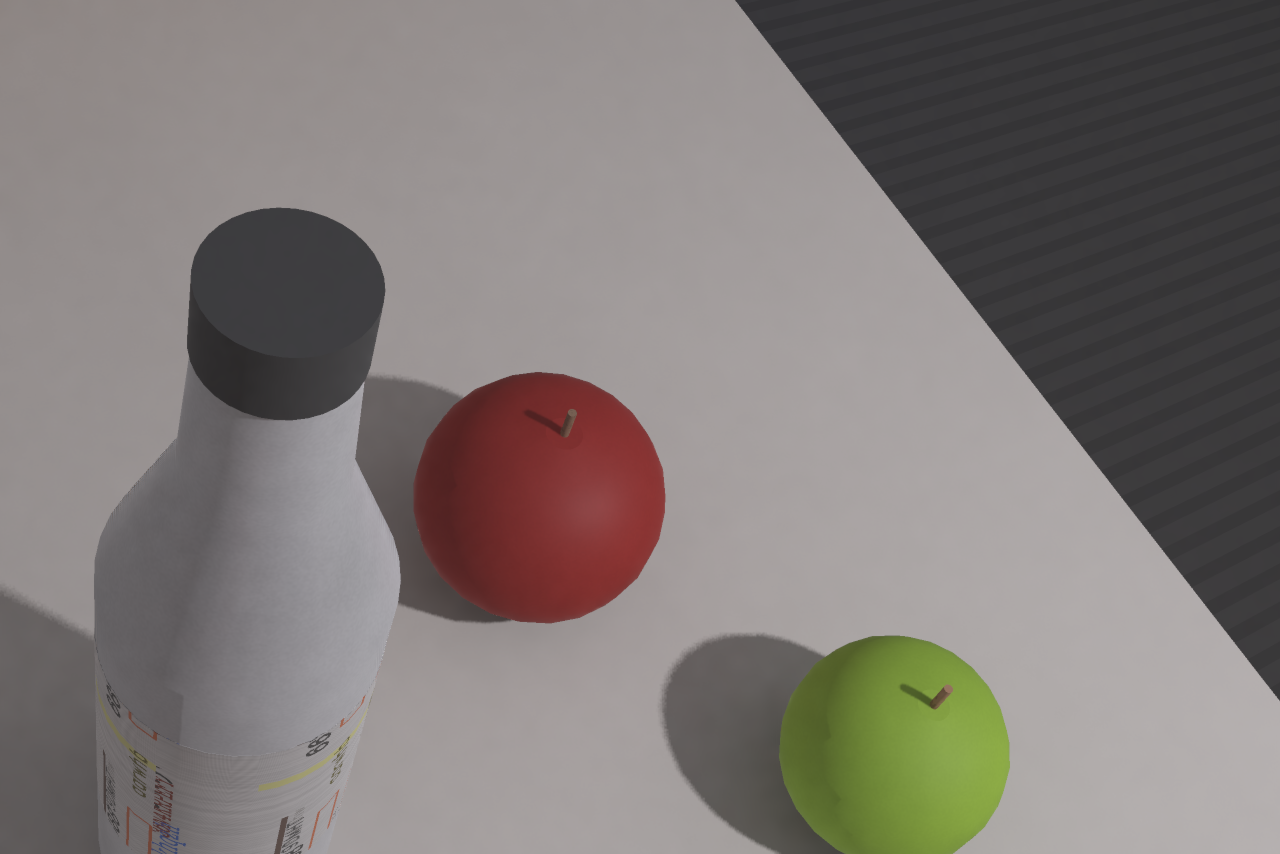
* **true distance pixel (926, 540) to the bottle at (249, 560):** 30.7cm
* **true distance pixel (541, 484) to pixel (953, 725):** 12.8cm
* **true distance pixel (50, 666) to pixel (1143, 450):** 142.0cm
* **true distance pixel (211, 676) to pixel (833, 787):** 19.6cm
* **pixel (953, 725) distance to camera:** 45.4cm
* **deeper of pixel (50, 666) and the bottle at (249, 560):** Pixel (50, 666)
